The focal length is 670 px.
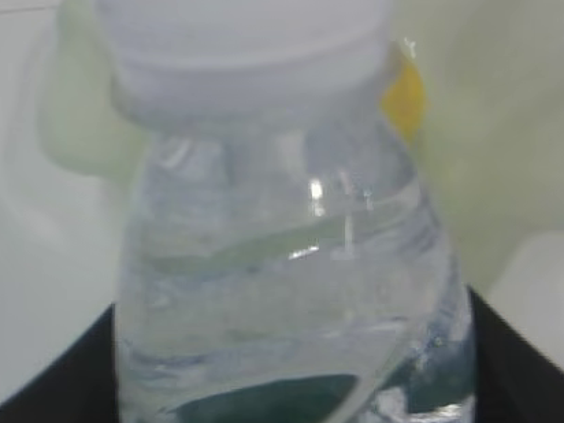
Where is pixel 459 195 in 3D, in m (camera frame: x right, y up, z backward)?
(0.074, 0.007, -0.281)

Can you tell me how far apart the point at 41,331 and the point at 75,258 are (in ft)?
0.102

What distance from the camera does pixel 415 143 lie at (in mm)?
299

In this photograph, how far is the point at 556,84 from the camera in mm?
271

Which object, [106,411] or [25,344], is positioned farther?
[25,344]

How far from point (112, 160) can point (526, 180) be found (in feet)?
0.521

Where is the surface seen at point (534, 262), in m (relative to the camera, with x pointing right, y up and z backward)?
(0.102, -0.020, -0.274)

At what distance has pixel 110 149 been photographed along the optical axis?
250 mm

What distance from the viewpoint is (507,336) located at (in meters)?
0.098

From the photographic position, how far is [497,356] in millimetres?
92

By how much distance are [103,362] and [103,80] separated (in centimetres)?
19.5

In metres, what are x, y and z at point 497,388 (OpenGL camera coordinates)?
(0.027, -0.022, -0.086)

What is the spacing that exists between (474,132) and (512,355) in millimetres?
219

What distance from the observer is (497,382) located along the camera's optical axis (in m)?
0.087

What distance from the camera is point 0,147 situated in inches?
11.77

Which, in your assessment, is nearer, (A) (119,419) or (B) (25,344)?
(A) (119,419)

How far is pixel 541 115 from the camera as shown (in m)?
0.272

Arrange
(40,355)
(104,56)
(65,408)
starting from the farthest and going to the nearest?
(104,56)
(40,355)
(65,408)

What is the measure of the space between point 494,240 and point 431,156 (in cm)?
5.7

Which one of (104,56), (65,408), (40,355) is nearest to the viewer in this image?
(65,408)

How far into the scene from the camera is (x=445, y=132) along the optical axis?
302mm

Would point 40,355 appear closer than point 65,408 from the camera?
No
